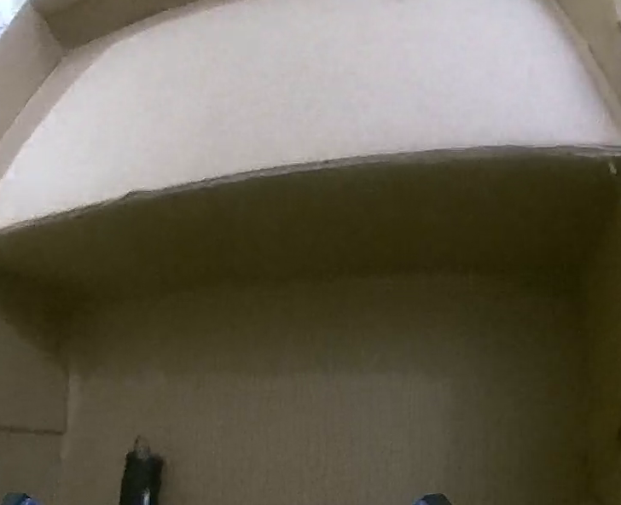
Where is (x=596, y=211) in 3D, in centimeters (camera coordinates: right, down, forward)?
(9.3, -1.7, 15.3)

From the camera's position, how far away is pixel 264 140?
162 millimetres

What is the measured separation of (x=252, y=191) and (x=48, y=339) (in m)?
0.174

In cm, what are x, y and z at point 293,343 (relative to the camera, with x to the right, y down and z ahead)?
(-0.8, 4.2, 24.0)

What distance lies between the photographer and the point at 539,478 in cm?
18.7

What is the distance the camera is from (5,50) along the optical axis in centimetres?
25.7

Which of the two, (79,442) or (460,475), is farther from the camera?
(79,442)

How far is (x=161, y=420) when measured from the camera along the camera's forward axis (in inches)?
9.68

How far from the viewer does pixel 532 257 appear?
0.201 m

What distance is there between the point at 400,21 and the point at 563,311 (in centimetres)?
13.4

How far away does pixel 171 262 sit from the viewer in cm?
22.4

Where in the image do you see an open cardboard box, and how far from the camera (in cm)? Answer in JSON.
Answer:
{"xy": [293, 316], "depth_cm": 24.5}

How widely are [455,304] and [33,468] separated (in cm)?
22.8

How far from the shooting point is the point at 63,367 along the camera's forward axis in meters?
0.270

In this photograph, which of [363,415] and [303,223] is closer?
[303,223]

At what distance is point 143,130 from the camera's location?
190 millimetres

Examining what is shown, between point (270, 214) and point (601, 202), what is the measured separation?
0.108 meters

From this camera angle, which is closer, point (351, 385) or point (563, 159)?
point (563, 159)
